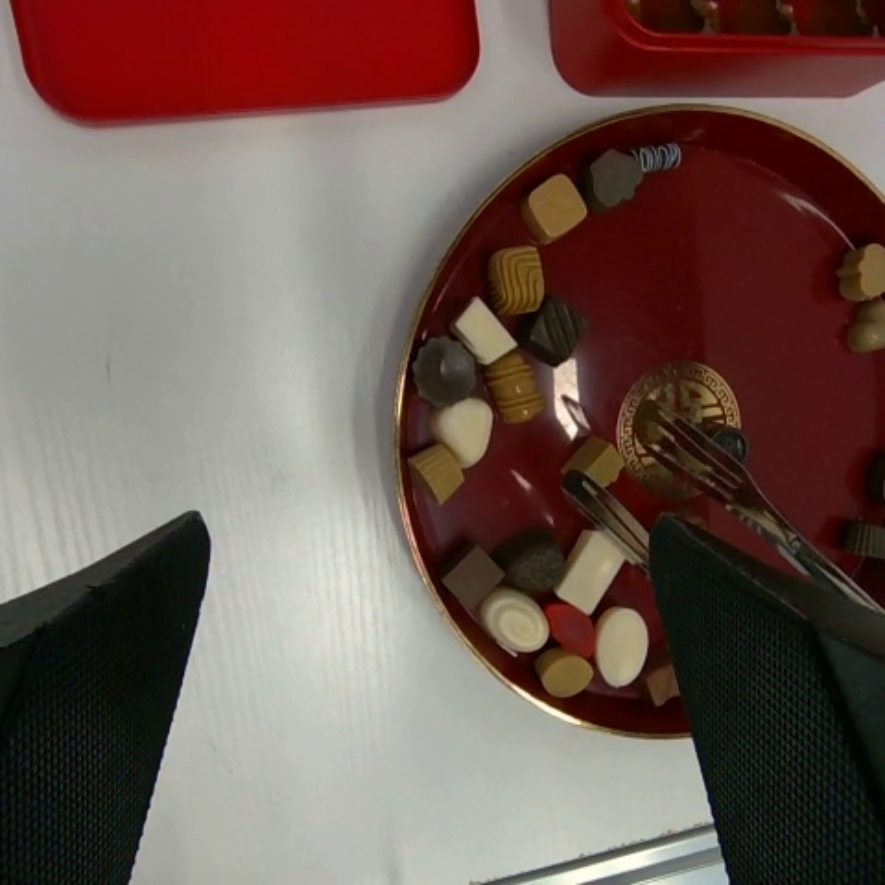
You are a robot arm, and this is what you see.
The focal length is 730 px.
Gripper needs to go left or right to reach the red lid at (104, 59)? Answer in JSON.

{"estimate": "left"}

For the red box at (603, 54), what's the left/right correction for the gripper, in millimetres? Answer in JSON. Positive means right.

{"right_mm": 73}

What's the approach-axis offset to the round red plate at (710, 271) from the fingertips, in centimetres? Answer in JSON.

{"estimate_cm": 21.5}

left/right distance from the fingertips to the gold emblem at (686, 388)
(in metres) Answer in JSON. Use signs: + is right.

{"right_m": 0.126}

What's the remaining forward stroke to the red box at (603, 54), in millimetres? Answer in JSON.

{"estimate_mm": 242}

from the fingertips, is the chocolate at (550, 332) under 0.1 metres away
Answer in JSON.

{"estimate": false}

